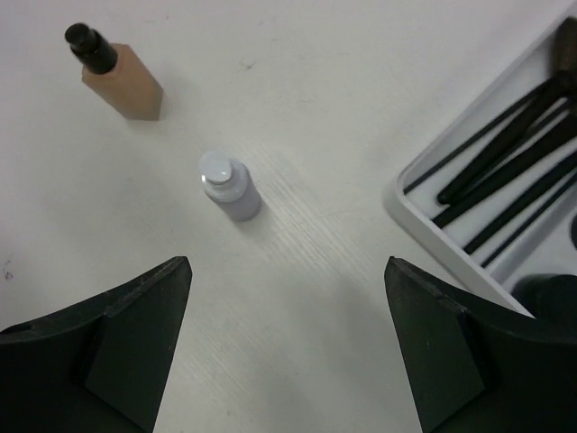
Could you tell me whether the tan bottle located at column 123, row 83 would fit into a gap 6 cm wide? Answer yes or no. Yes
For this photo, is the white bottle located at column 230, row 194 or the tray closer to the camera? The white bottle
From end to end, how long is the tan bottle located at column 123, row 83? 9.3 cm
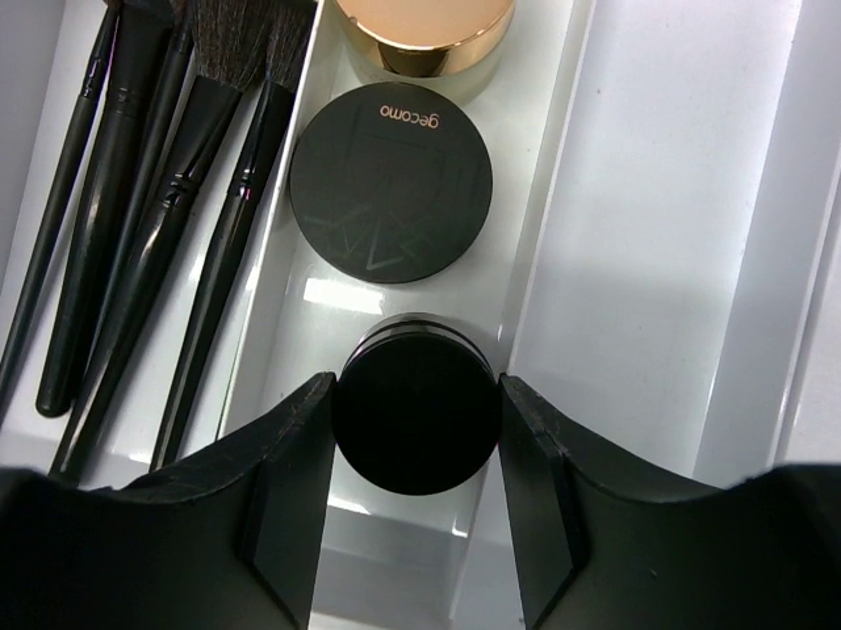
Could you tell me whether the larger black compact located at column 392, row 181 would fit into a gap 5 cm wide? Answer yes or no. No
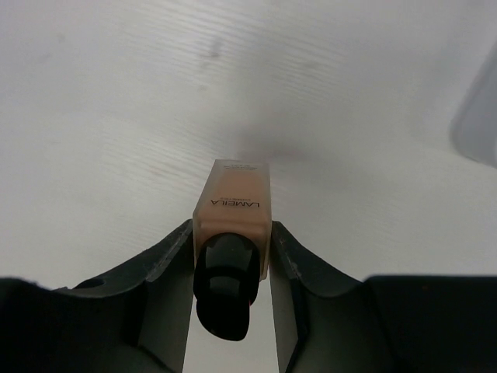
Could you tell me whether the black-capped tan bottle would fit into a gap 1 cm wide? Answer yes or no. No
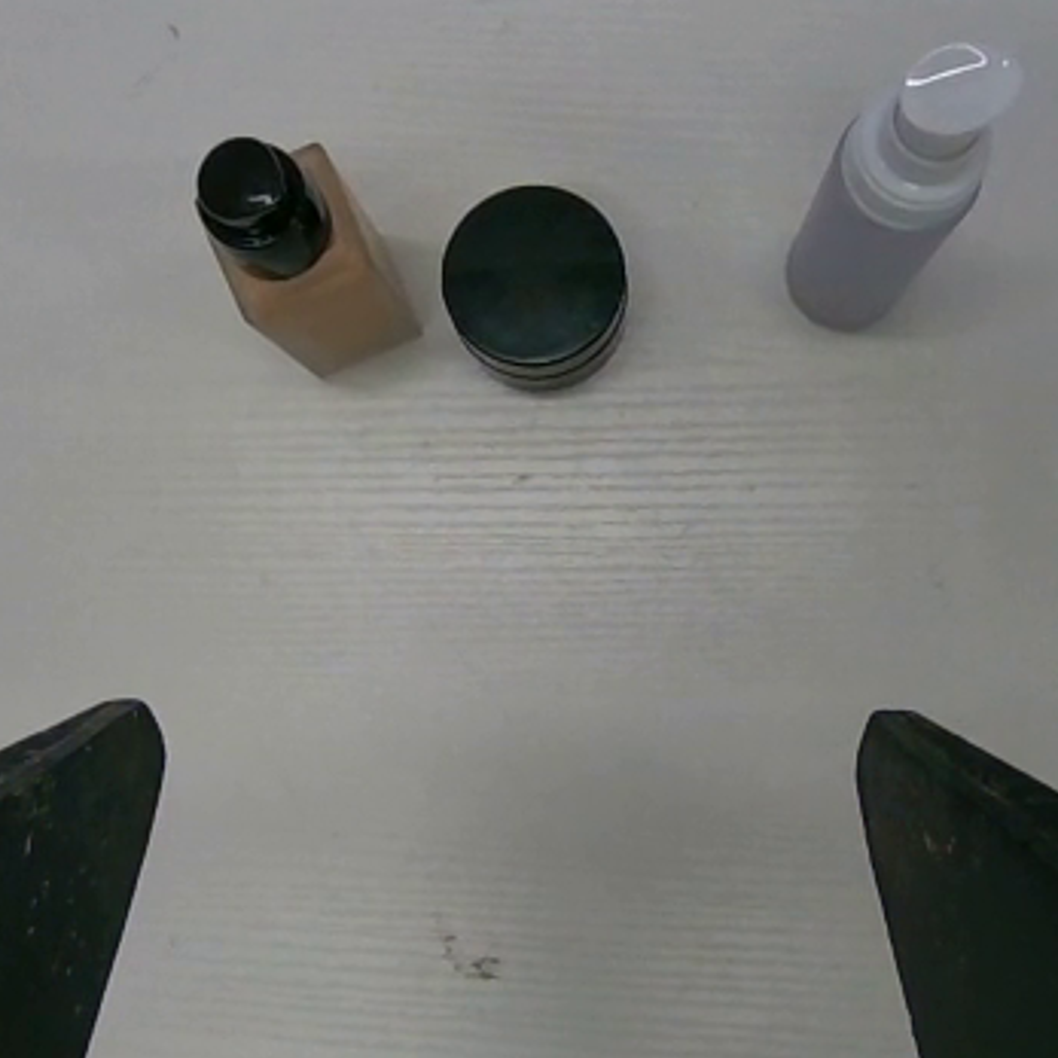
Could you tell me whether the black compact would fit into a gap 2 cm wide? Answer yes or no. No
